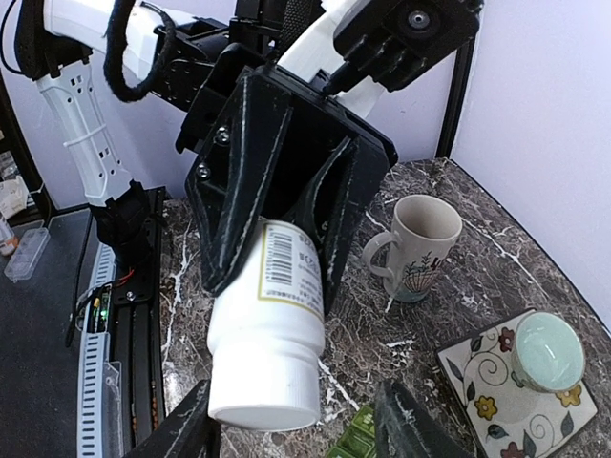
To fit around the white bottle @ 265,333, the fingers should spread 31 millimeters.
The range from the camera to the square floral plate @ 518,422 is 297 millimeters.
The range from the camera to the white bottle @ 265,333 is 76 millimeters.
